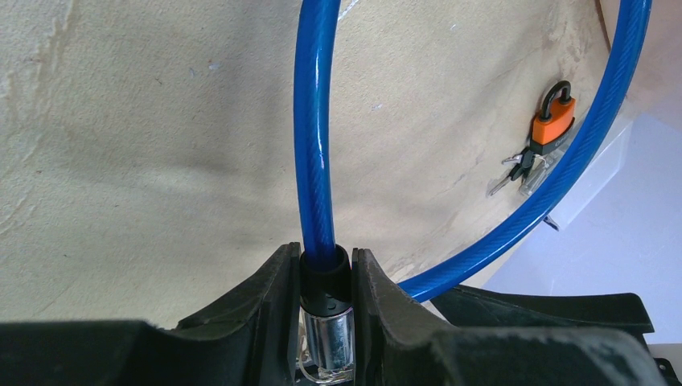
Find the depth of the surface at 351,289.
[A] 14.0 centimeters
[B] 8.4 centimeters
[A] 14.0 centimeters

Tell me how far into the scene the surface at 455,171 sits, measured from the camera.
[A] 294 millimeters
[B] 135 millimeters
[A] 294 millimeters

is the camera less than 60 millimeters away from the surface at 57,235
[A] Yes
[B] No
[B] No

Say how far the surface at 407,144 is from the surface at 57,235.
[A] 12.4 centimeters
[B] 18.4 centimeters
[B] 18.4 centimeters

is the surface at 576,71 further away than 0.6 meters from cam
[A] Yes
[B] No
[B] No

